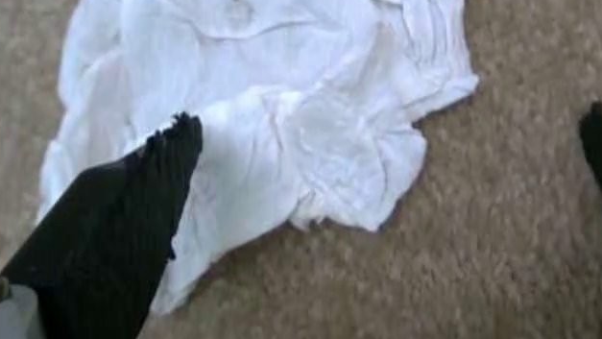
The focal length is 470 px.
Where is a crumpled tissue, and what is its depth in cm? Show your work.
Position in the image: (278, 86)
Opposite edges: (58, 93), (426, 139)
Size in pixels = √((426 - 58)² + (139 - 93)²) = 371 px
Physical size ≈ 10.7 cm
Distance from the camera = focal length × physical size / size in pixels = 470 × 10.7 / 371 = 13.6 cm
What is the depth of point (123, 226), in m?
0.09
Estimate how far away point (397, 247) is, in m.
0.12
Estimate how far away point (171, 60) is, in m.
0.14
